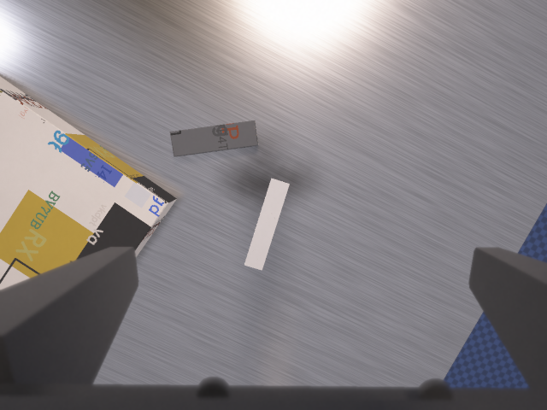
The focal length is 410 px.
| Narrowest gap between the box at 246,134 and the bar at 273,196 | 3 cm |
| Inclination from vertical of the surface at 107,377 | 90° |
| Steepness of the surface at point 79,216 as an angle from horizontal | 0° |
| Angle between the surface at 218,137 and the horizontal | 0° |
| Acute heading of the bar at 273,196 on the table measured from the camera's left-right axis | 73° |
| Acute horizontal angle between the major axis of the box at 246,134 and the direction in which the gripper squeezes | 7° |
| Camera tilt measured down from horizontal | 82° |
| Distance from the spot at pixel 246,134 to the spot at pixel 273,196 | 6 cm |
